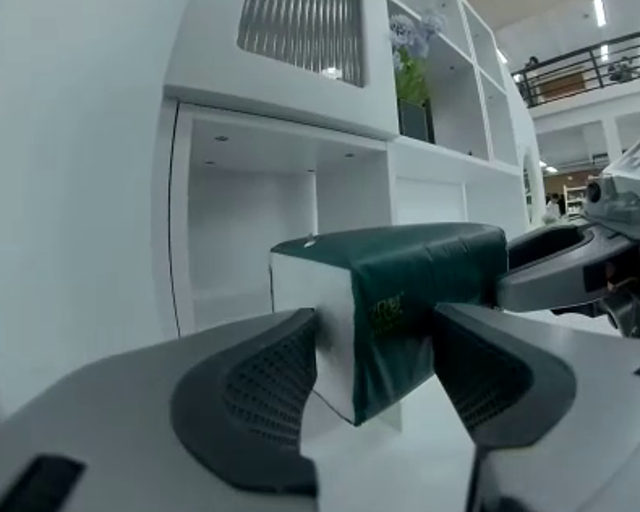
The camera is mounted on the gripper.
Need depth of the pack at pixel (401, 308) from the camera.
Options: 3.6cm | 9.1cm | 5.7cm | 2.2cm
9.1cm
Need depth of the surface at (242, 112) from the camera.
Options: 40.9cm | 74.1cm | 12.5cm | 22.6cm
22.6cm
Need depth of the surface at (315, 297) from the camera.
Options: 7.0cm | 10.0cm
10.0cm
